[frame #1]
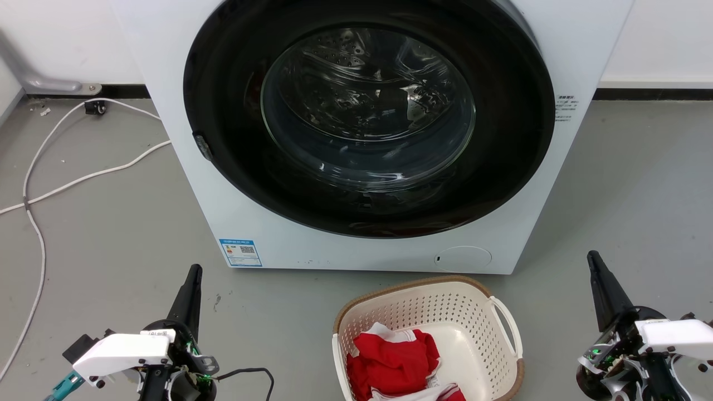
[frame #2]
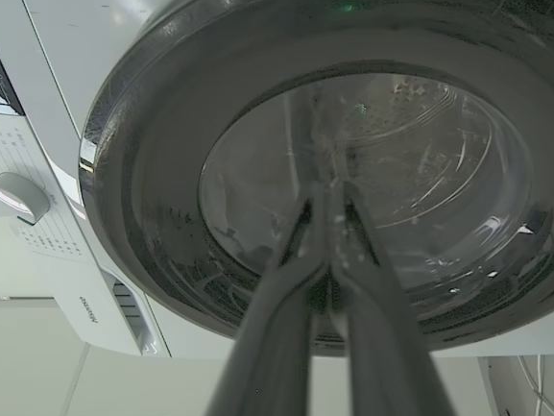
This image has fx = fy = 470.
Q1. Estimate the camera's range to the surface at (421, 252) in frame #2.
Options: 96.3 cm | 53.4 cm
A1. 53.4 cm

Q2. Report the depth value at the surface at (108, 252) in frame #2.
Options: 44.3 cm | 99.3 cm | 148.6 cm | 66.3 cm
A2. 44.3 cm

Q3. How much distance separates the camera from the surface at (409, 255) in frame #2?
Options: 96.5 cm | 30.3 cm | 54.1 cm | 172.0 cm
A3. 54.1 cm

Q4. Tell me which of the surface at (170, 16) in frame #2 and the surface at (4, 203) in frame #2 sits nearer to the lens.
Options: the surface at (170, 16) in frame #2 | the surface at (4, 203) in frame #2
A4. the surface at (170, 16) in frame #2

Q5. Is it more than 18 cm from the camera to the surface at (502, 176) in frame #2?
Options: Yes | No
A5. Yes

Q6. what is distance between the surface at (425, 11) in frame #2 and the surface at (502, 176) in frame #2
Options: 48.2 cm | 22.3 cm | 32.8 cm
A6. 22.3 cm

